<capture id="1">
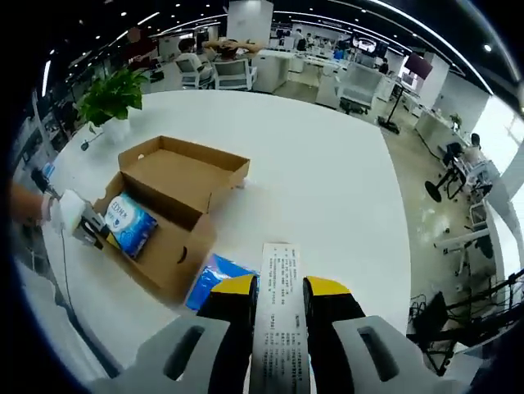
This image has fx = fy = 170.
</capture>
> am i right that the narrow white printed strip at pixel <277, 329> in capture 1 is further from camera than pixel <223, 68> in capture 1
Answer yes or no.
No.
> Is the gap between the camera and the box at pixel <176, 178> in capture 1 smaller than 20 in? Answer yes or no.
Yes.
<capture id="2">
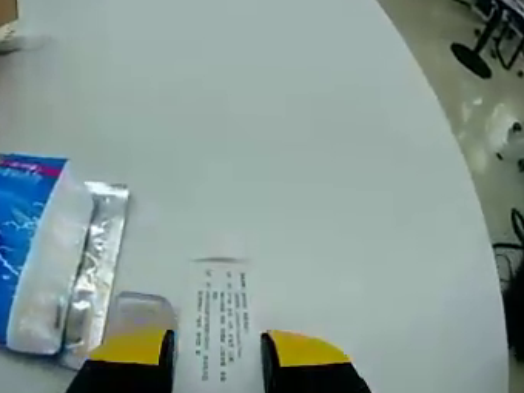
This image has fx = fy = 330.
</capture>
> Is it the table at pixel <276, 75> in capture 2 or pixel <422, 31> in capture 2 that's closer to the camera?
The table at pixel <276, 75> in capture 2.
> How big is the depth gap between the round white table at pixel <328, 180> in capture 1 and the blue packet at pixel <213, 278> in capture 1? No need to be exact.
9 in.
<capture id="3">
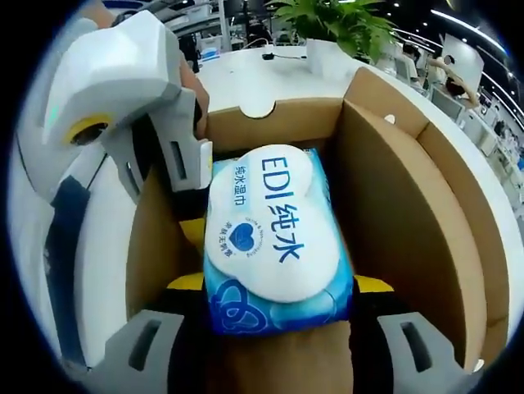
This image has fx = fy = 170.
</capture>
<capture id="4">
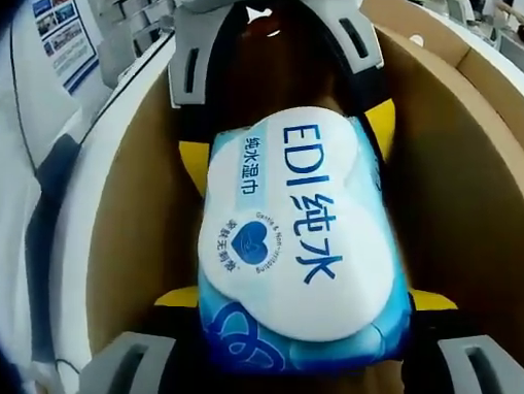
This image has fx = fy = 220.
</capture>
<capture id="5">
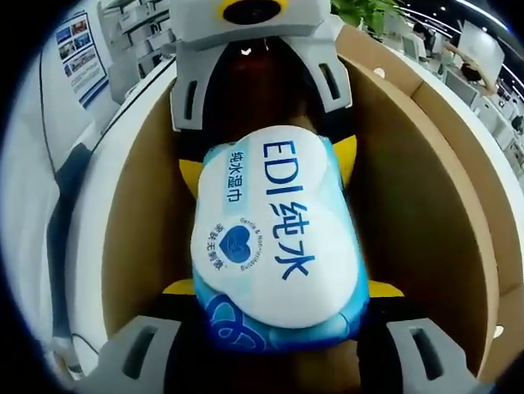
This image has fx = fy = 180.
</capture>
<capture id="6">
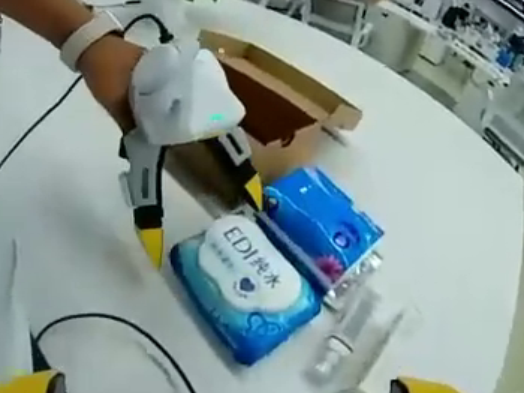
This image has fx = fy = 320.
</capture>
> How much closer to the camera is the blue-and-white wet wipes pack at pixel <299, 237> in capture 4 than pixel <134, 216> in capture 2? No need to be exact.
5 in.
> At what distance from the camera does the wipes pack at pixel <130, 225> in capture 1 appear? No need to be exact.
10 in.
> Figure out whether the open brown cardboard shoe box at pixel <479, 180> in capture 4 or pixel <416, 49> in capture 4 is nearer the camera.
The open brown cardboard shoe box at pixel <479, 180> in capture 4.
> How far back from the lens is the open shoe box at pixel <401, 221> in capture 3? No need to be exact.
3 in.
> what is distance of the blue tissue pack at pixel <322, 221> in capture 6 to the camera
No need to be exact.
14 in.
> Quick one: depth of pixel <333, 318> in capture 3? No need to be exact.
3 in.
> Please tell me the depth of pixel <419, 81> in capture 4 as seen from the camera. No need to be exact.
3 in.
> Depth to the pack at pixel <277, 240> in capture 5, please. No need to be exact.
3 in.
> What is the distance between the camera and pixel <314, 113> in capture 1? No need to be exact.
27 in.
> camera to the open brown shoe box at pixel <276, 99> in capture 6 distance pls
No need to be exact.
18 in.
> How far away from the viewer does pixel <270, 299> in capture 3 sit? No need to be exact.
3 in.
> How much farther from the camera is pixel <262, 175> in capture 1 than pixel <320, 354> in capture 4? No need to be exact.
14 in.
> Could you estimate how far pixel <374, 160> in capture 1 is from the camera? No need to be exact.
21 in.
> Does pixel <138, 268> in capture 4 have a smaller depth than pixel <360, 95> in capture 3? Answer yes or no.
Yes.
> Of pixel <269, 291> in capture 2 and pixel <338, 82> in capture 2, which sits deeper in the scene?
Pixel <338, 82> in capture 2.
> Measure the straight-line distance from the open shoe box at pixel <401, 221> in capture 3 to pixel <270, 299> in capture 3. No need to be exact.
3 in.
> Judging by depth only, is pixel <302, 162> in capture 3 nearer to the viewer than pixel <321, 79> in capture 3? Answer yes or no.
Yes.
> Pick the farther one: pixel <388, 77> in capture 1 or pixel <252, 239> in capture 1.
Pixel <388, 77> in capture 1.
